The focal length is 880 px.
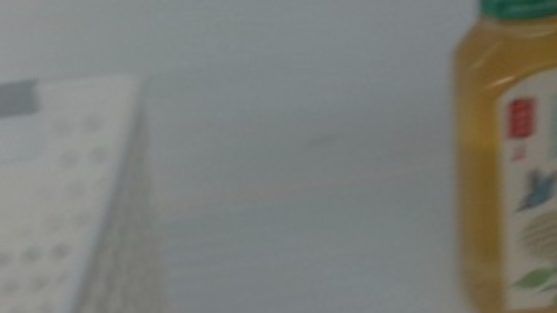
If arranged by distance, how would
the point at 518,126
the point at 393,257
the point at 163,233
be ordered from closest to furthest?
the point at 518,126
the point at 393,257
the point at 163,233

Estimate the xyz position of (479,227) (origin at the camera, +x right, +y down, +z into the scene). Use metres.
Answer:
(0.093, 0.033, 0.415)

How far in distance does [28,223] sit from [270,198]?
0.753ft

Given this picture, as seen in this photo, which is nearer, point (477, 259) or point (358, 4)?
point (477, 259)

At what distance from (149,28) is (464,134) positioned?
244 mm

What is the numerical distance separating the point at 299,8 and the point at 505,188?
0.732ft

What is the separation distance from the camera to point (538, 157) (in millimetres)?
391

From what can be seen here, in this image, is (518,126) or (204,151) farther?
(204,151)

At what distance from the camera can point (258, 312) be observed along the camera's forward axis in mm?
499

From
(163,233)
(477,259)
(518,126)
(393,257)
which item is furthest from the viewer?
(163,233)

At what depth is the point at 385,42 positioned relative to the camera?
0.590 m

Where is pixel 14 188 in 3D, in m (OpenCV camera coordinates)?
(-0.127, 0.016, 0.422)

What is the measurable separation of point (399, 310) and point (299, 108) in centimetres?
17.7

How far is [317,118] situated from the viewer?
0.610 meters

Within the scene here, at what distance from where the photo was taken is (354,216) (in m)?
0.588

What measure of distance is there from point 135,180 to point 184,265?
0.201 m

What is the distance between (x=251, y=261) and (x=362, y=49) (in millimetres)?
159

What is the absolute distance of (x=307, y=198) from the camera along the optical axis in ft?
2.028

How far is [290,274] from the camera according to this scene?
0.533 metres

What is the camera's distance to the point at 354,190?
0.621m

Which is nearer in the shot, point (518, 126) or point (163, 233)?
point (518, 126)

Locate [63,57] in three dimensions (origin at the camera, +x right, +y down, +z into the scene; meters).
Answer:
(-0.139, -0.064, 0.571)

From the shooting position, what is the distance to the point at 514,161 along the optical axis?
0.392 metres
